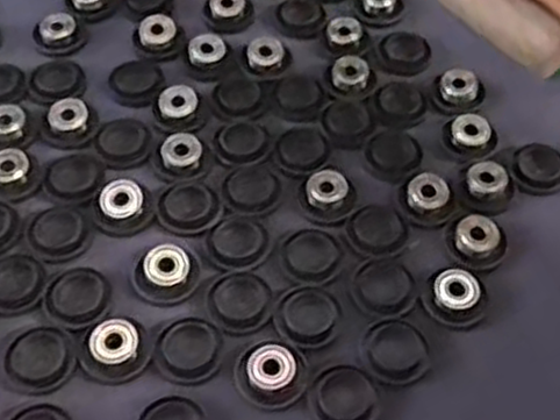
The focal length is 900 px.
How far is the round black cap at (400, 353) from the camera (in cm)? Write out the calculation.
Edge pixels: (364, 353), (428, 353)
Real size ≈ 3.0 cm
Apparent size = 428 - 364 = 64 px
Depth = focal length · real size / apparent size = 900 · 3.0 / 64 = 42.2 cm
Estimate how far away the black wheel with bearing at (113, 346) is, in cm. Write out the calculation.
Edge pixels: (82, 352), (147, 352)
Real size ≈ 3.0 cm
Apparent size = 147 - 82 = 65 px
Depth = focal length · real size / apparent size = 900 · 3.0 / 65 = 41.5 cm
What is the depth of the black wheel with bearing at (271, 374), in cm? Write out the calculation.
Edge pixels: (236, 374), (305, 374)
Real size ≈ 3.2 cm
Apparent size = 305 - 236 = 69 px
Depth = focal length · real size / apparent size = 900 · 3.2 / 69 = 41.7 cm
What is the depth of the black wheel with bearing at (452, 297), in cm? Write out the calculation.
Edge pixels: (457, 266), (457, 329)
Real size ≈ 3.0 cm
Apparent size = 329 - 266 = 63 px
Depth = focal length · real size / apparent size = 900 · 3.0 / 63 = 42.9 cm
